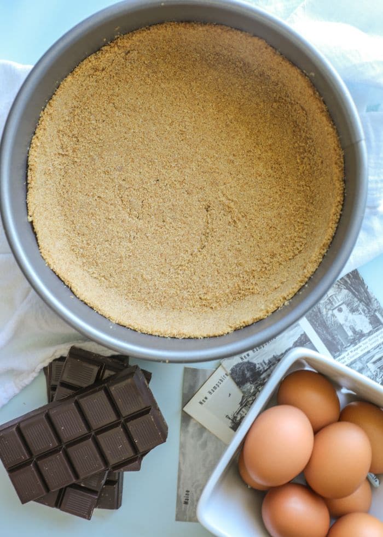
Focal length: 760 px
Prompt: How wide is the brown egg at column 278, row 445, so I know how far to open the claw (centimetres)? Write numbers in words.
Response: four centimetres

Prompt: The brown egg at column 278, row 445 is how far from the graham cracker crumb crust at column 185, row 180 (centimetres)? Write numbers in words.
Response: nineteen centimetres

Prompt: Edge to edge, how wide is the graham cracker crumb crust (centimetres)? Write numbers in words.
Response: twenty-two centimetres

